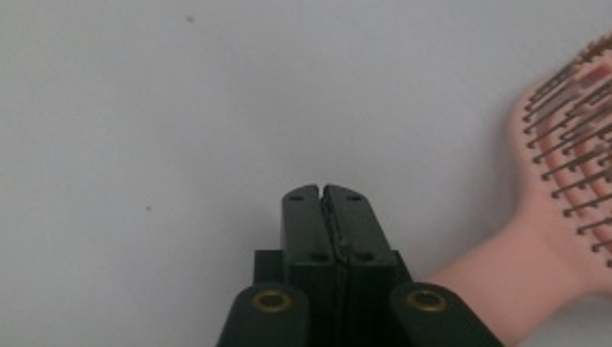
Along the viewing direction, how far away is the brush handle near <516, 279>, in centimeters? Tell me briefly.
From the lens, the brush handle near <516, 279> is about 9.5 cm away.

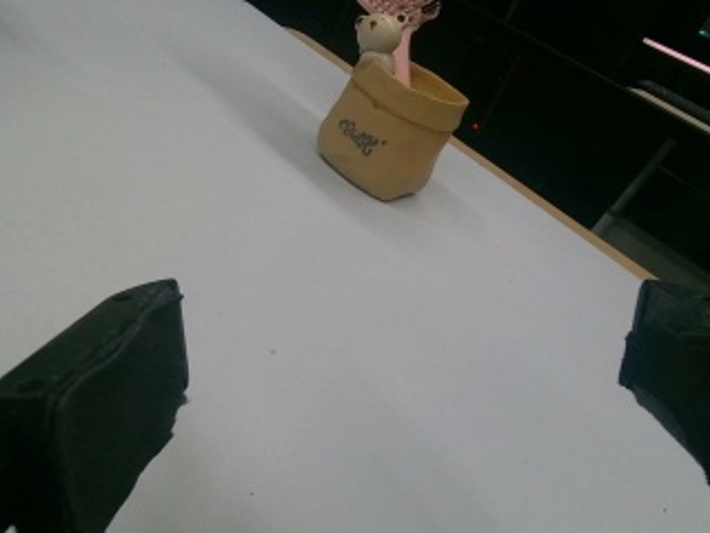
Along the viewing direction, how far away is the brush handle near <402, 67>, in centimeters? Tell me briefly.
From the lens, the brush handle near <402, 67> is about 32.1 cm away.

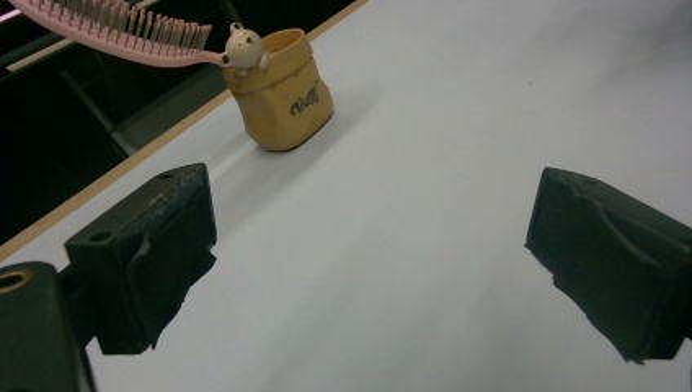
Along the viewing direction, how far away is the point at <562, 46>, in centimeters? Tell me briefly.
From the lens, the point at <562, 46> is about 29.5 cm away.

